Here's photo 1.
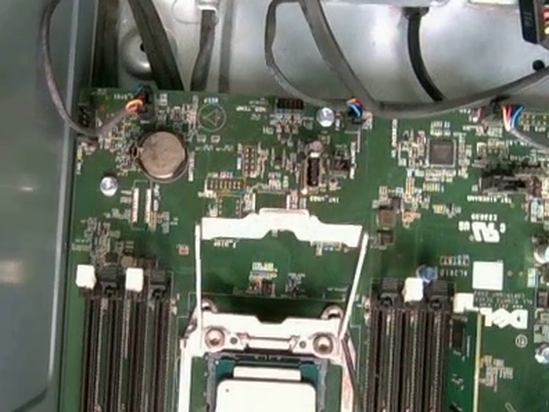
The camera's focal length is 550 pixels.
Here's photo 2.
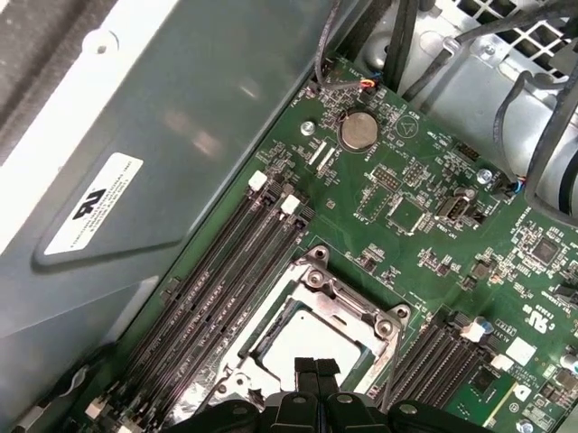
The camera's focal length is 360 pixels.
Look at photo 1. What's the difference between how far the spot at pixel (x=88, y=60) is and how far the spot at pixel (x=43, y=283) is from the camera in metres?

Around 0.040 meters

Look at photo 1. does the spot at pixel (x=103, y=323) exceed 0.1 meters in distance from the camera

Yes

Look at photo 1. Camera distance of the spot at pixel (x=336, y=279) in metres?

Around 0.241 meters

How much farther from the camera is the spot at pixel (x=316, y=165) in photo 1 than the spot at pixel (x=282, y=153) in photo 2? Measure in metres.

0.035 meters

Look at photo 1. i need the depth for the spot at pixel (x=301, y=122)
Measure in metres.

Around 0.247 meters

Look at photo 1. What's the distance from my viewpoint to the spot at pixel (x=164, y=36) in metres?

Around 0.257 meters

